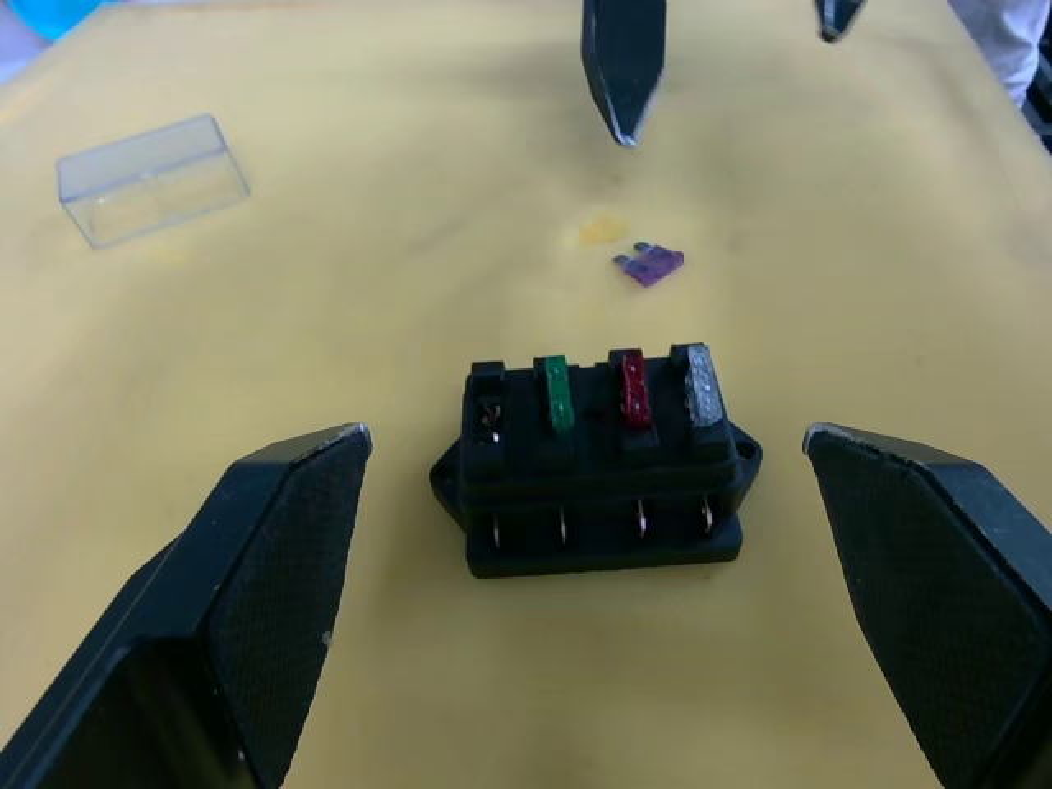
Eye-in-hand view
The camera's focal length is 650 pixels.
Would you mind estimating how wide the black fuse box is (millimetres)? Leave out the unit.
=> 46
Looking at this picture, how long is the black fuse box (millimetres)? Leave out the unit.
=> 83
How much distance separates the camera from the black fuse box (millimetres)? Leave out the unit.
=> 140
